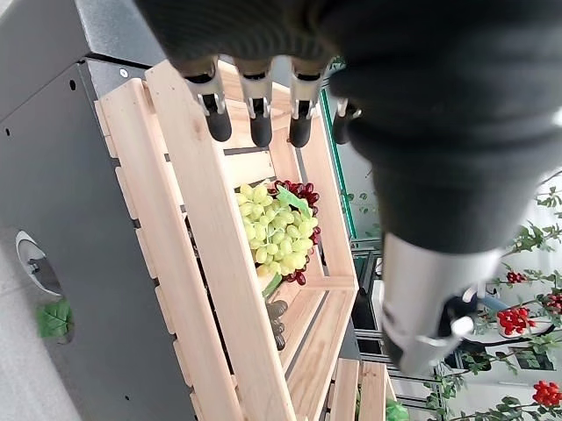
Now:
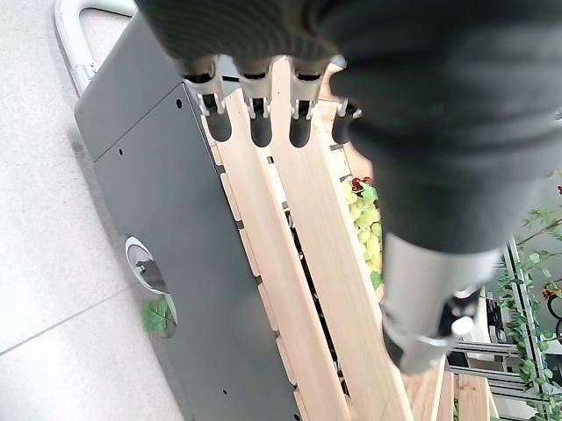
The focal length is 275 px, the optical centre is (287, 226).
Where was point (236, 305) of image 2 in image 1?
[137, 307]
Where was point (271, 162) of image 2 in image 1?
[168, 160]
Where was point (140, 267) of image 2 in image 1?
[32, 266]
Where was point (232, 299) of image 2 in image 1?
[132, 301]
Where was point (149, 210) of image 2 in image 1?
[40, 200]
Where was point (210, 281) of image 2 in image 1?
[108, 281]
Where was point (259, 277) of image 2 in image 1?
[156, 279]
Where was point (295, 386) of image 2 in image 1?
[191, 388]
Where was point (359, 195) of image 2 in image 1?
[275, 197]
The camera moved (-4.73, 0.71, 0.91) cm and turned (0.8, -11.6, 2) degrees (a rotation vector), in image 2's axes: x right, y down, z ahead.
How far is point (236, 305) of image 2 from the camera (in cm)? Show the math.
In image 1: (137, 307)
Lens distortion: small
Without the rotation = (137, 307) rotated by (-0.8, 11.6, -2) degrees = (205, 308)
Parallax in x = 205 - 236 = -31 px
Pixels from centre = 205 - 287 = -82 px
Depth = (focal length × move right - pixels from centre × move ahead) / parallax = (275 × (-4.73) - (-82) × 0.91) / (-31) = (-1300.75 - (-74.62)) / (-31) = -1226.13 / (-31) = 39.6 cm
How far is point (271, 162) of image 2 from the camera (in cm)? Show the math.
In image 1: (168, 160)
Lens distortion: small
Without the rotation = (168, 160) rotated by (-0.8, 11.6, -2) degrees = (228, 171)
Parallax in x = 228 - 271 = -43 px
Pixels from centre = 228 - 287 = -59 px
Depth = (focal length × move right - pixels from centre × move ahead) / parallax = (275 × (-4.73) - (-59) × 0.91) / (-43) = (-1300.75 - (-53.69)) / (-43) = -1247.06 / (-43) = 29.0 cm
